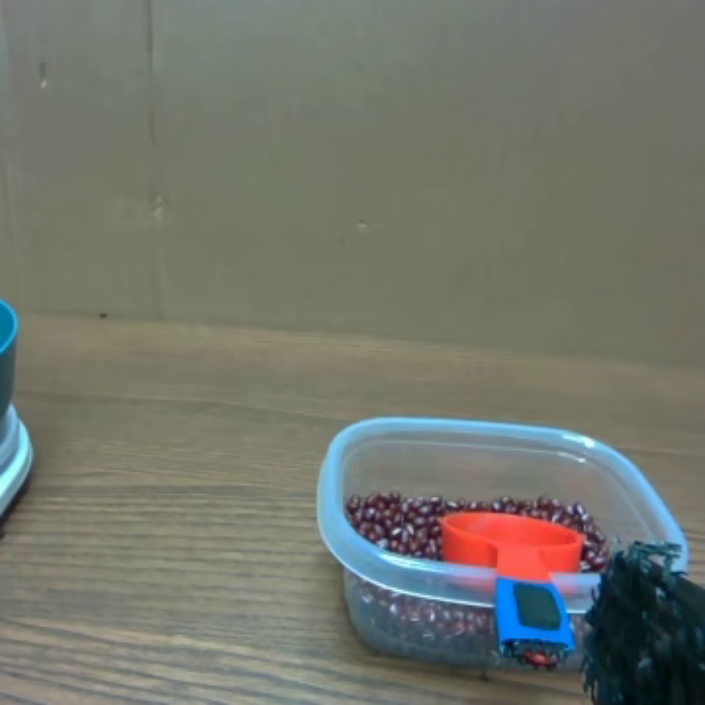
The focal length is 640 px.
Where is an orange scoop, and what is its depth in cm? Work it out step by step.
Position in the image: (514, 551)
Edge pixels: (445, 537), (578, 556)
Size in pixels = √((578 - 445)² + (556 - 537)²) = 134 px
Physical size ≈ 5.8 cm
Distance from the camera = focal length × physical size / size in pixels = 640 × 5.8 / 134 = 27.7 cm
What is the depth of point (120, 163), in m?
0.586
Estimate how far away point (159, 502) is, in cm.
39.2
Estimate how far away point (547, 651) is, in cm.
19.0
